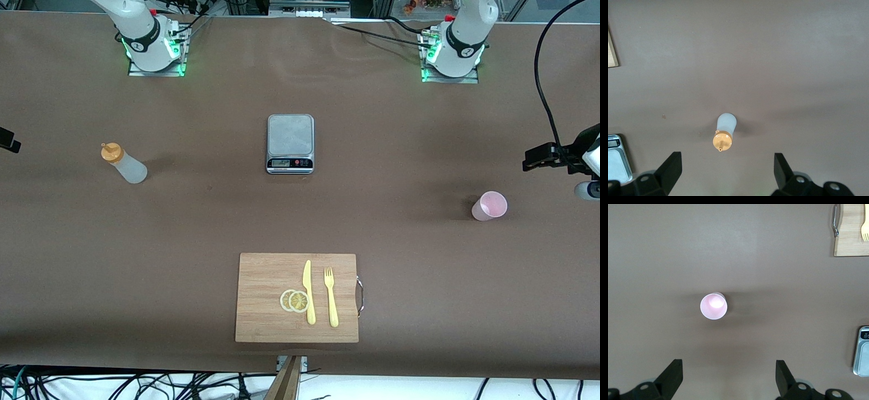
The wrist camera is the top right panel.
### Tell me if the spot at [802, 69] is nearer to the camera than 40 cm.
no

